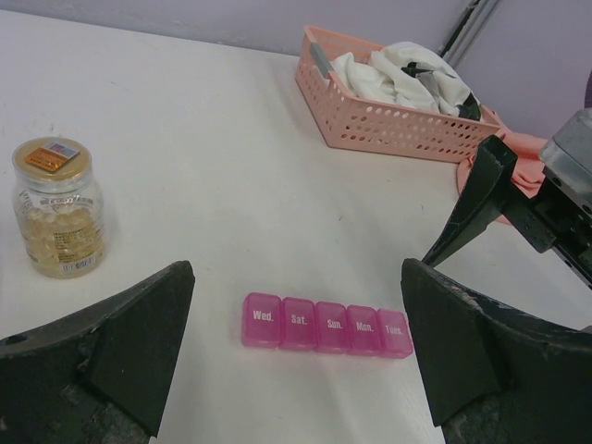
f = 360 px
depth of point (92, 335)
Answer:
8 cm.
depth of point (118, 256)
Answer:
29 cm.
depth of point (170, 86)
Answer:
47 cm.
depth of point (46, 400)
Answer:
6 cm.
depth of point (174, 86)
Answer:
47 cm.
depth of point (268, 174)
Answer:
42 cm.
